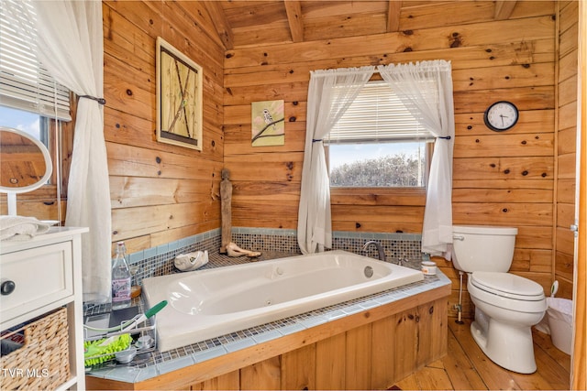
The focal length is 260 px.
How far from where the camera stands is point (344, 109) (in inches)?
87.4

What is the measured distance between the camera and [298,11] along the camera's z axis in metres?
2.13

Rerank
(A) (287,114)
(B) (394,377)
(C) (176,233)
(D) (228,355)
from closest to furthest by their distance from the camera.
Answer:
(D) (228,355), (B) (394,377), (C) (176,233), (A) (287,114)

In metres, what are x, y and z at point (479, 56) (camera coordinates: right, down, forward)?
(1.52, -1.14, 2.09)

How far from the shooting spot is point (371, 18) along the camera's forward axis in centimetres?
220

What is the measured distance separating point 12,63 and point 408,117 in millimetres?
2402

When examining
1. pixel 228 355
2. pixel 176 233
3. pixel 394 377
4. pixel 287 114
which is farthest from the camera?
pixel 287 114

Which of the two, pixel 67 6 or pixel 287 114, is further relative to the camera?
pixel 287 114

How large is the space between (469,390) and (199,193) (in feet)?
7.16

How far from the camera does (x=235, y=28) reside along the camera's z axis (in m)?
2.41

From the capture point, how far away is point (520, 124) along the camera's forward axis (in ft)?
6.72

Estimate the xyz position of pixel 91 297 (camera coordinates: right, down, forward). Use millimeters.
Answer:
(-911, 459, 1152)

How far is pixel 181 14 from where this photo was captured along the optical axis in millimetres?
1867

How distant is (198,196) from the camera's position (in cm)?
212

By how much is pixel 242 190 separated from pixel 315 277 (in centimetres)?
107

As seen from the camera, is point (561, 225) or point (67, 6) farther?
point (561, 225)

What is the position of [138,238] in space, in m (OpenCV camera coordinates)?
(-0.93, 0.26, 1.53)

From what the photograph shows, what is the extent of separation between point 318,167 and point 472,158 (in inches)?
50.2

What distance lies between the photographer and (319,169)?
2.25 metres

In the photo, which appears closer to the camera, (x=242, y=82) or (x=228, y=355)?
(x=228, y=355)

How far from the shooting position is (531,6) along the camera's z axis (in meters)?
2.00

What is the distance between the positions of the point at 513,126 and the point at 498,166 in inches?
13.0

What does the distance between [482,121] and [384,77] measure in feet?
2.88
